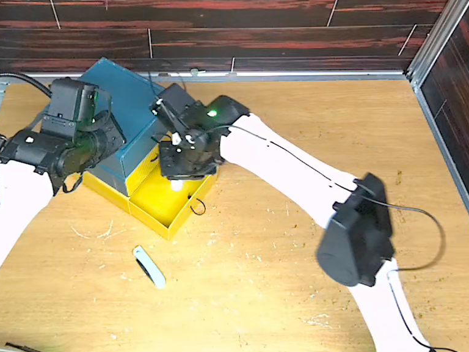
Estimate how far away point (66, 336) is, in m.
0.826
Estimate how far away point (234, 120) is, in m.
0.634
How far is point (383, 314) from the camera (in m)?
0.596
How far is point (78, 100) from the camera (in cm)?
61.1
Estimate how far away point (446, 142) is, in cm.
114.7
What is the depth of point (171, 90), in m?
0.709
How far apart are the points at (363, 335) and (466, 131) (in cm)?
54.8
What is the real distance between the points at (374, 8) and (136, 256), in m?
0.804
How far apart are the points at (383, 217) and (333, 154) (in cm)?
53.1
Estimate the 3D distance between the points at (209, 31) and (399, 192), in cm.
59.0
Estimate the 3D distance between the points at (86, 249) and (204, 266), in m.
0.247
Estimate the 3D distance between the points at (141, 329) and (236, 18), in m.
0.727
